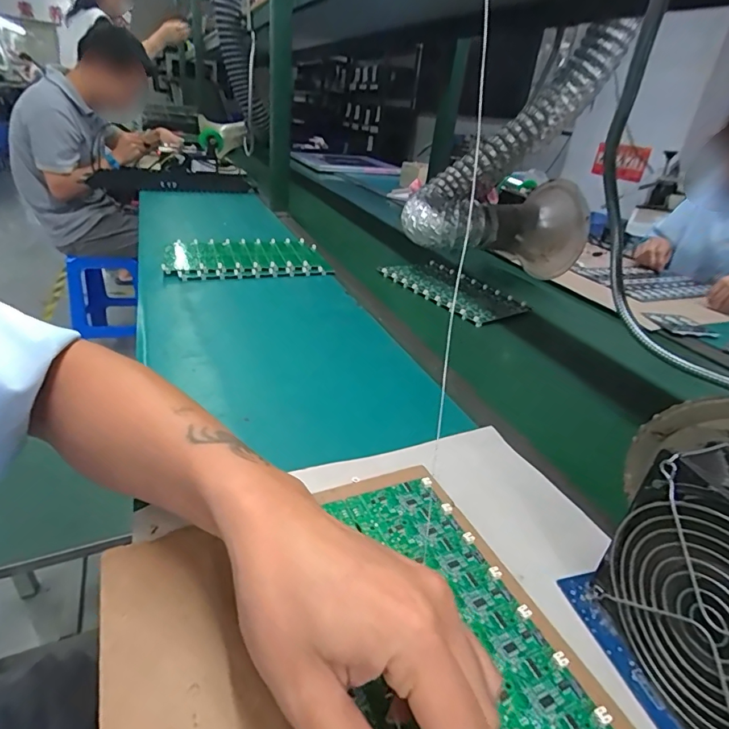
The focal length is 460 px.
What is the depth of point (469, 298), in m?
0.79
